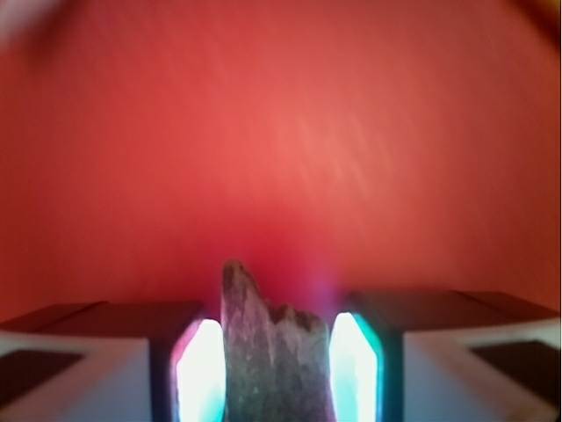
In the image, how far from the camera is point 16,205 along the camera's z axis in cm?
8.8

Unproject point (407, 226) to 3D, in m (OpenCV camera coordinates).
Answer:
(0.039, 0.003, 0.079)

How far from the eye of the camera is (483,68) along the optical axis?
0.249 ft

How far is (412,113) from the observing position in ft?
0.256

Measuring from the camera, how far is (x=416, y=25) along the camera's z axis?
0.253ft

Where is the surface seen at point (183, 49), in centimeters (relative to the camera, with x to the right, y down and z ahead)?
(-2.4, -4.8, 8.2)

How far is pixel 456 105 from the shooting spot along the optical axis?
77 mm

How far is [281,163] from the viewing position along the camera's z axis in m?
0.081

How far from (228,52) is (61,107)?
5.5 cm

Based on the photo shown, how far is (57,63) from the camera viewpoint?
0.086 m

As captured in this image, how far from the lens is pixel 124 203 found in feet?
0.278

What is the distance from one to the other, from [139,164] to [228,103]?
0.032 metres

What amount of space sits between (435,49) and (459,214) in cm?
4.7

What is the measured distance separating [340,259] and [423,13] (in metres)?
0.074

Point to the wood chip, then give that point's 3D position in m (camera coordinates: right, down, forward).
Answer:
(273,352), at (0.002, 0.034, 0.071)
